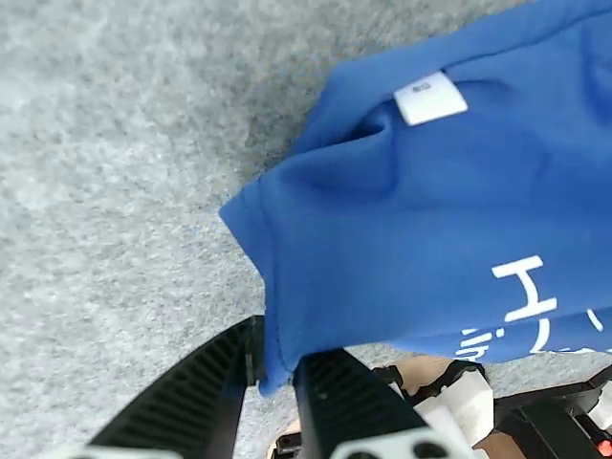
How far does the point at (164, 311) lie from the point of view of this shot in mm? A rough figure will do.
167mm.
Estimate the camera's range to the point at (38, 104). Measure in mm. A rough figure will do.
107mm.
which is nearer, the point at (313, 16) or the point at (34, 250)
The point at (313, 16).
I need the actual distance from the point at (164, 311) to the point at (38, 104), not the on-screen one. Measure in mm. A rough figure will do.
87mm.
